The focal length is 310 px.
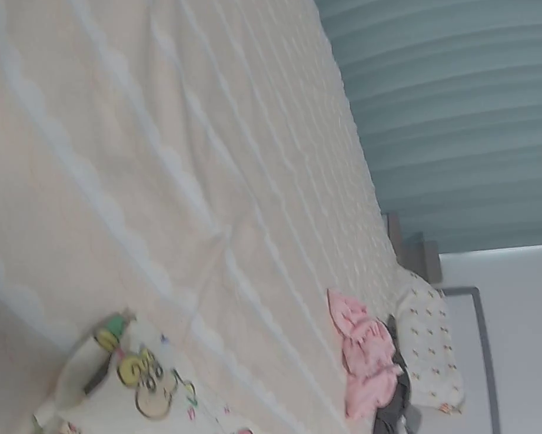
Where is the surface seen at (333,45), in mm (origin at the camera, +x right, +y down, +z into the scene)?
(251, -743, 1260)

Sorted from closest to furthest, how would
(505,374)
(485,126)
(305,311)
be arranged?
(305,311) < (505,374) < (485,126)

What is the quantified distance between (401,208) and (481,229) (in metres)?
0.524

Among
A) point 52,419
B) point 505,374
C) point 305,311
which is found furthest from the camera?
point 505,374

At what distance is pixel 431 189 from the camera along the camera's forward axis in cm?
156.5

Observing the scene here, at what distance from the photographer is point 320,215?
0.577 m

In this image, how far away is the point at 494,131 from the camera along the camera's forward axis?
1.254 m

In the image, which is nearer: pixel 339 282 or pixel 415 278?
pixel 339 282

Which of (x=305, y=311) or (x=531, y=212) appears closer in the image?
(x=305, y=311)

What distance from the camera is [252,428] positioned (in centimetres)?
24.5

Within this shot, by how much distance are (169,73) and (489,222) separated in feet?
6.234

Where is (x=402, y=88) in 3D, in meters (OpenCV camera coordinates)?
(0.564, -0.594, 1.291)

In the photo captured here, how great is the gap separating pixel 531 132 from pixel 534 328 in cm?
97.7

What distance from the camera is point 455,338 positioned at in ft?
4.305

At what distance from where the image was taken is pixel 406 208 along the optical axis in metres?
1.749

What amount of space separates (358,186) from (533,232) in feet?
4.666

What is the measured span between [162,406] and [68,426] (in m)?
0.051

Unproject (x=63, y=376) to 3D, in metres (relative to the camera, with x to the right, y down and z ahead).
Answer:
(-0.111, 0.076, 0.127)

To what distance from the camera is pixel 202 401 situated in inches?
7.14

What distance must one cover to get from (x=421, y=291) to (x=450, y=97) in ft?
3.001

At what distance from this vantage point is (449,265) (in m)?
1.728

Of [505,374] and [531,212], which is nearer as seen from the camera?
[505,374]

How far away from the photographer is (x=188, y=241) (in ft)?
0.819
